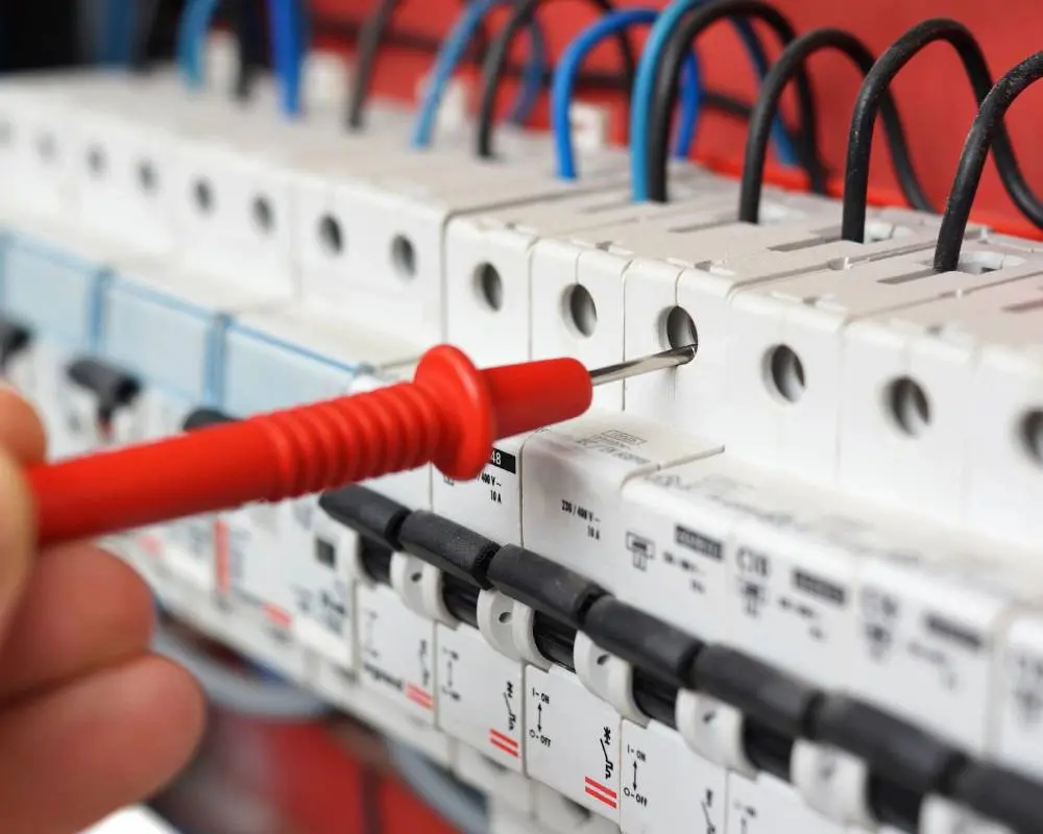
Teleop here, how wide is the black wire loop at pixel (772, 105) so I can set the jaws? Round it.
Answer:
Something like 3 cm.
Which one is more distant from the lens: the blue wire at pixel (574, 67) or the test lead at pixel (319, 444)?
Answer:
The farther one is the blue wire.
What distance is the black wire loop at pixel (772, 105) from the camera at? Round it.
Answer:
About 43 cm.
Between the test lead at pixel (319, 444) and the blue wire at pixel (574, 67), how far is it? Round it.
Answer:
It's about 14 cm.
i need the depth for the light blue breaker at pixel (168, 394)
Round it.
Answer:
Estimated at 51 cm.
